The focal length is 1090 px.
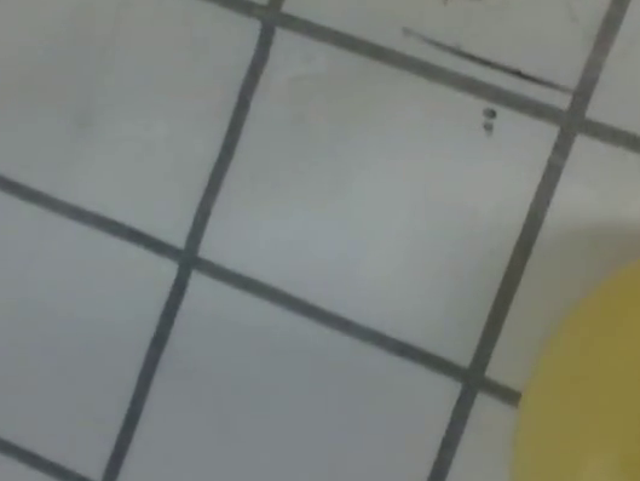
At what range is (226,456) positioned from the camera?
6.78 inches

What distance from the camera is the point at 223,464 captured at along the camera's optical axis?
0.17 m

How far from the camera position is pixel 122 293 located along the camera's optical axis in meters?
0.18

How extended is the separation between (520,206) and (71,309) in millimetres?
74

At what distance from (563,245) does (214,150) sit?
0.181 ft

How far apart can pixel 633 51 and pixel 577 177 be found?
0.064ft

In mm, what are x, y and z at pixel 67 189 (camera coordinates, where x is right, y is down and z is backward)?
(-41, -8, -178)

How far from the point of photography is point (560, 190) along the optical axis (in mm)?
158

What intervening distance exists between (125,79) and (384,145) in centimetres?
4.4

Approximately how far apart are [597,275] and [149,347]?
7.0 centimetres

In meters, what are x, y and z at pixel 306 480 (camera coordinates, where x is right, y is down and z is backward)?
(-0.002, 0.037, -0.169)

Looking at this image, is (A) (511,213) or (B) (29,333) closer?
(A) (511,213)

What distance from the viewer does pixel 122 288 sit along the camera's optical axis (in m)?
0.18

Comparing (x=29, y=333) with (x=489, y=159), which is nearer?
(x=489, y=159)

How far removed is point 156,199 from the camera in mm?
174

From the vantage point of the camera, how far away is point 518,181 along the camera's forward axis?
15.9 centimetres

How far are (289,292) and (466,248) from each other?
0.092 feet

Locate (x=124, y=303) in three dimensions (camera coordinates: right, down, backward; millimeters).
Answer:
(-31, 10, -176)

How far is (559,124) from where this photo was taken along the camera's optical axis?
15.8cm

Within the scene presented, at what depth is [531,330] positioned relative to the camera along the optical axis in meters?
0.16
